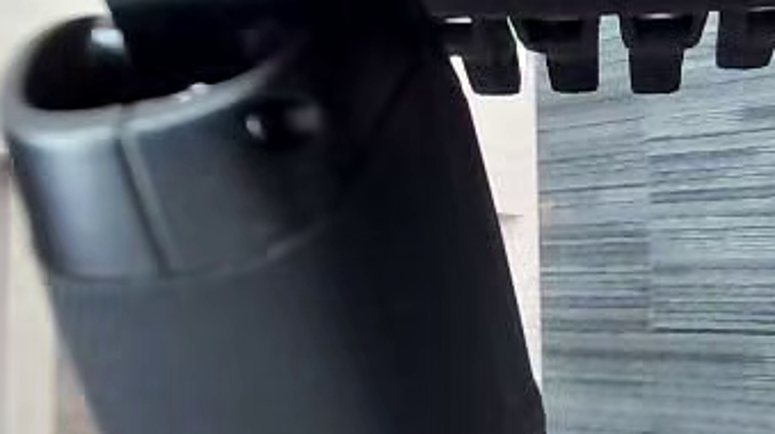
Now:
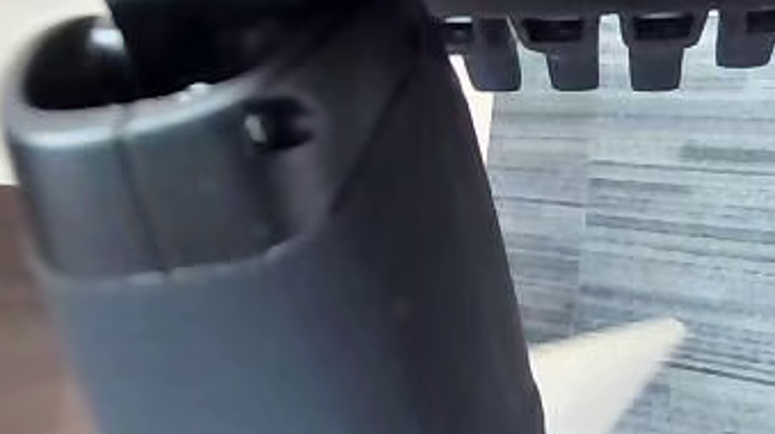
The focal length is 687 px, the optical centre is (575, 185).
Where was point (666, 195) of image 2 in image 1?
[731, 160]
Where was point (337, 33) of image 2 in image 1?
on the gripper
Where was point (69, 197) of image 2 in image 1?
on the gripper
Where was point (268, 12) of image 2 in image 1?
on the gripper
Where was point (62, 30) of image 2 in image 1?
on the gripper
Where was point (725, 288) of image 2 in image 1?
out of view
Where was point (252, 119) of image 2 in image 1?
on the gripper
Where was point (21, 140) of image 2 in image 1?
on the gripper
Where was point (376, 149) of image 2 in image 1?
on the gripper
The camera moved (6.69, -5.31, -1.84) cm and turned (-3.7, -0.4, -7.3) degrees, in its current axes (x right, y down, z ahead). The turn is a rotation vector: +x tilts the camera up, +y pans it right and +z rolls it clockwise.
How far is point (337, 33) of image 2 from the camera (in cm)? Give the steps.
Same point in image 1: it moves with the camera, so can't triangulate
Depth by eye ≈ 5.5 cm
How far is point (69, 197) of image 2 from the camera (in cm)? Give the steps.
Same point in image 1: it moves with the camera, so can't triangulate
Depth by eye ≈ 4.8 cm
